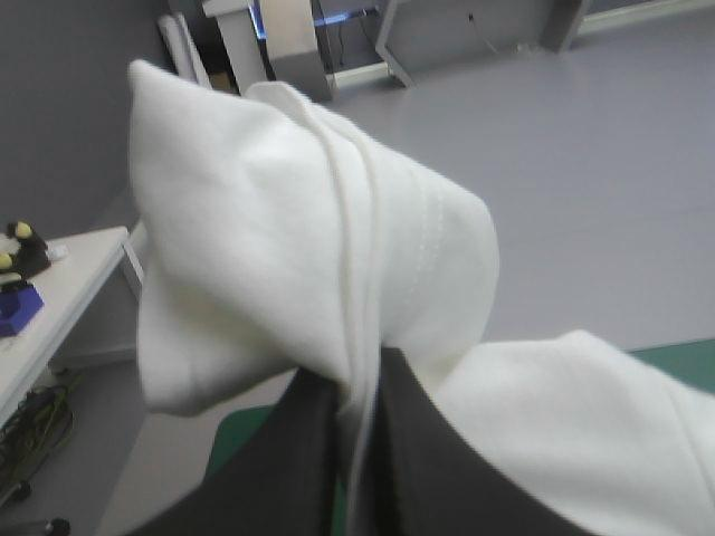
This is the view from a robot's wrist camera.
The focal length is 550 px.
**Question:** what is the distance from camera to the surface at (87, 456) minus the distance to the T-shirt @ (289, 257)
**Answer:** 1904 mm.

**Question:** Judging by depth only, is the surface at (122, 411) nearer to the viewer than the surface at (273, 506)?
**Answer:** Nope

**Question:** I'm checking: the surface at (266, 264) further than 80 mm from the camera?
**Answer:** Yep

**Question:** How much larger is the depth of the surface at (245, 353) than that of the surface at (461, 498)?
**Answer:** I'd say 57 mm.

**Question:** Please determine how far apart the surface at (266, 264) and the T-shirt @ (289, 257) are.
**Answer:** roughly 5 mm

